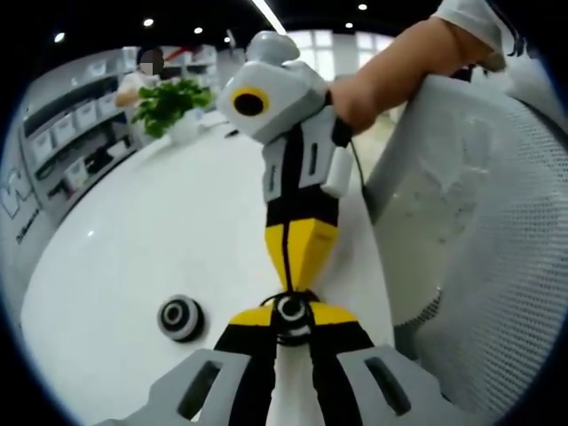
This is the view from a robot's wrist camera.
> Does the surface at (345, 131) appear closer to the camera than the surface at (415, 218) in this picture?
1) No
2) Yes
2) Yes
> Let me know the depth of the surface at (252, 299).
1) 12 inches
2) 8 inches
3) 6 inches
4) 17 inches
3) 6 inches
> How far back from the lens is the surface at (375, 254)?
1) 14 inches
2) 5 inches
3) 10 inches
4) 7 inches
4) 7 inches
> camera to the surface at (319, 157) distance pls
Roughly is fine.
5 inches
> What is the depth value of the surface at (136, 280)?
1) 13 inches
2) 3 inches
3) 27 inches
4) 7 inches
4) 7 inches
